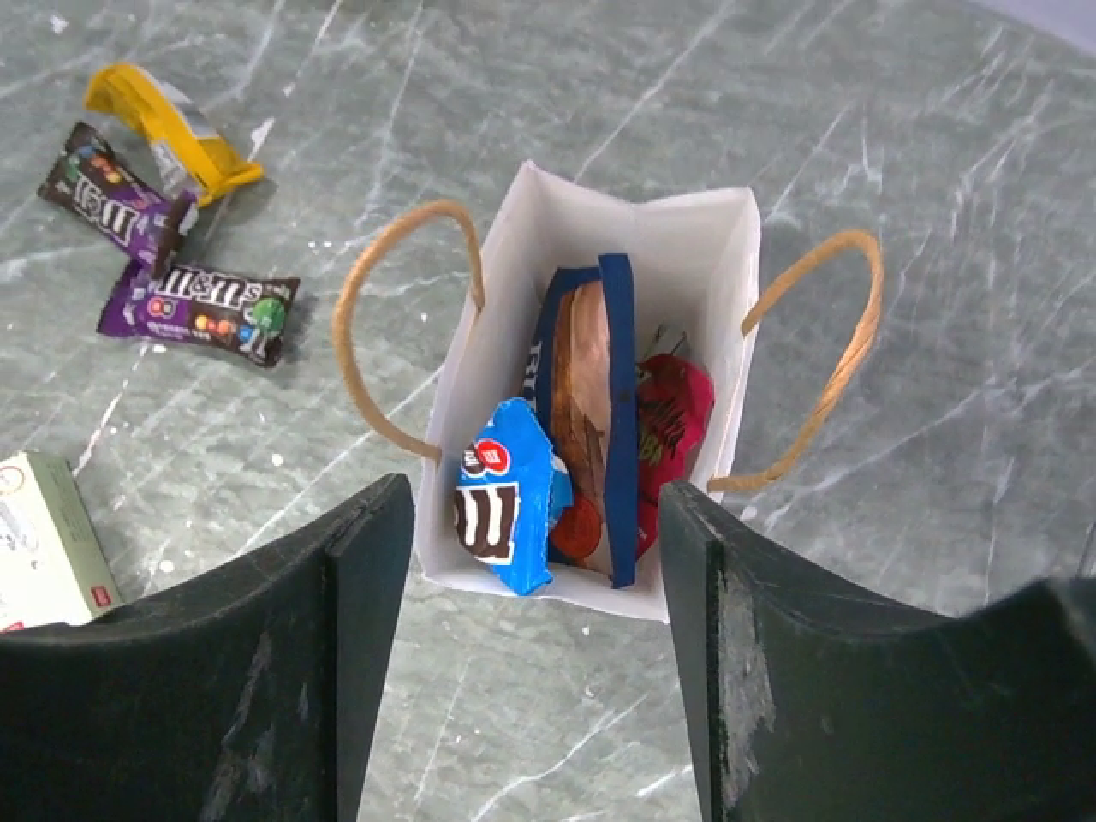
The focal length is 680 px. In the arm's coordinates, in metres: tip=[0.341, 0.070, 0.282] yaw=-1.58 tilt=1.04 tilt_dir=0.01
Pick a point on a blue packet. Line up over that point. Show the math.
Blue packet: at (579, 367)
Where the gripper would land: (558, 491)
Gap right in the image ≈ 0.007 m
Gap up in the image ≈ 0.054 m
Image right, in the arm's axes = (cos(yaw), sin(yaw)) = (cos(-1.58), sin(-1.58)) = (-0.009, -1.000)
Image up, in the arm's axes = (-sin(yaw), cos(yaw)) = (1.000, -0.009)
Move = gap right × image right + gap up × image up = 0.007 × (-0.009, -1.000) + 0.054 × (1.000, -0.009) = (0.054, -0.007) m
Target = tip + move = (0.341, 0.070) + (0.054, -0.007) = (0.395, 0.063) m
Distance to move = √(0.054² + (-0.007)²) = 0.054 m
Already lined up (within 0.02 m)? 0.054 ≥ 0.02, so no
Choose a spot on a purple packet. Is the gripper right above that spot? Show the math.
Purple packet: at (89, 180)
Where the gripper would land: (558, 491)
Gap right in the image ≈ -0.310 m
Gap up in the image ≈ 0.203 m
Image right, in the arm's axes = (cos(yaw), sin(yaw)) = (cos(-1.58), sin(-1.58)) = (-0.009, -1.000)
Image up, in the arm's axes = (-sin(yaw), cos(yaw)) = (1.000, -0.009)
Move = gap right × image right + gap up × image up = -0.310 × (-0.009, -1.000) + 0.203 × (1.000, -0.009) = (0.206, 0.308) m
Target = tip + move = (0.341, 0.070) + (0.206, 0.308) = (0.547, 0.378) m
Distance to move = √(0.206² + 0.308²) = 0.371 m
Lined up (within 0.02 m)? 0.371 ≥ 0.02, so no
